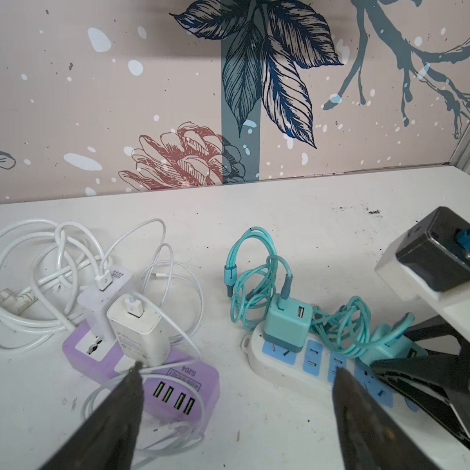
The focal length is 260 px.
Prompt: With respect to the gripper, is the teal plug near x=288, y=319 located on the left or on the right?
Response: right

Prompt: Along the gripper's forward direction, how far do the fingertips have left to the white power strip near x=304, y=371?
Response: 11 centimeters

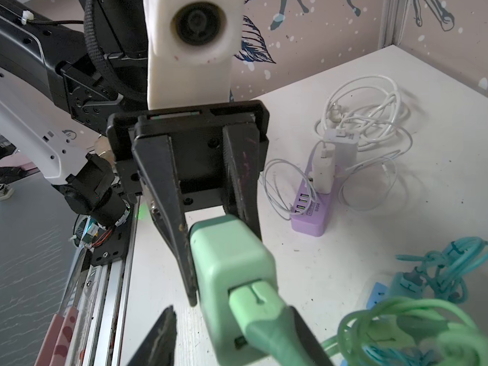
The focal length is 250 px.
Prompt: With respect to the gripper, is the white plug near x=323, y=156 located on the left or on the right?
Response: right

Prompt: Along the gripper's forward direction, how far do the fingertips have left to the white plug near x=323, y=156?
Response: 27 centimeters

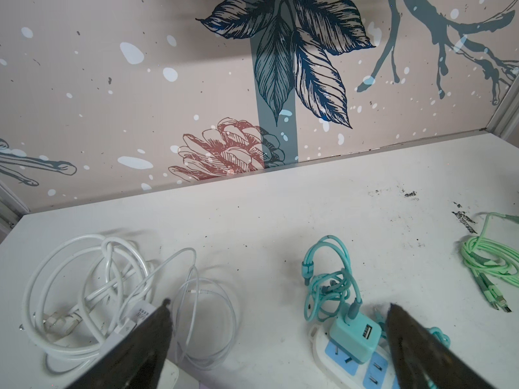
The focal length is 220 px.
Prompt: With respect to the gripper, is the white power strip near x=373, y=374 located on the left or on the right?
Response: right

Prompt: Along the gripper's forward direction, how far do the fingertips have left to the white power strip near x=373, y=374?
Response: 5 centimeters

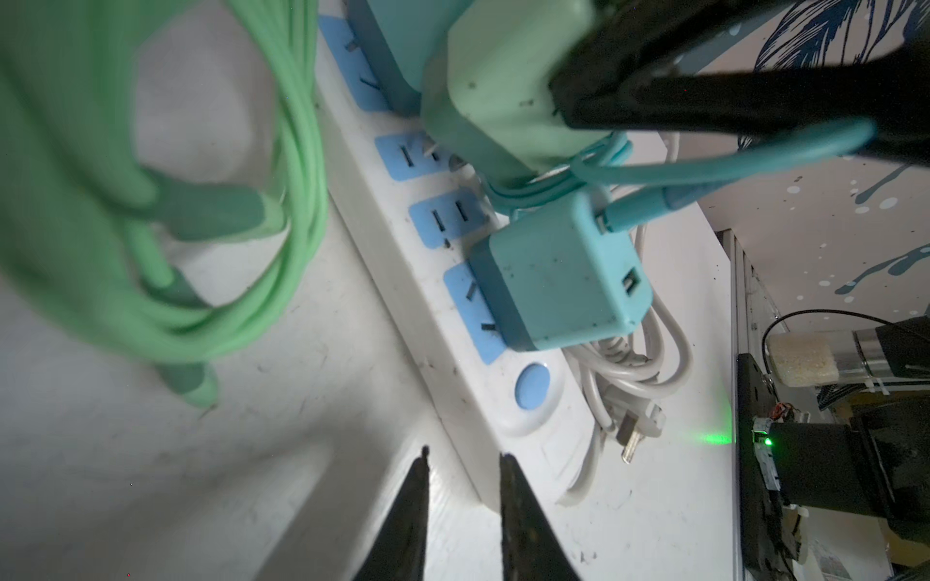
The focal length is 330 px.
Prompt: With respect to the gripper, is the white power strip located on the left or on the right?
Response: left

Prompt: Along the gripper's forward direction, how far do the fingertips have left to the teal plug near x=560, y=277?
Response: 2 centimeters

